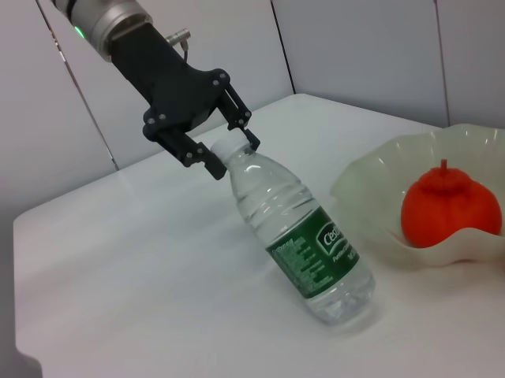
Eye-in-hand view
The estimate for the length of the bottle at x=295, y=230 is 7 inches.
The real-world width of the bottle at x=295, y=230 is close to 2 inches.
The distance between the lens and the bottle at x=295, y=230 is 15 inches.
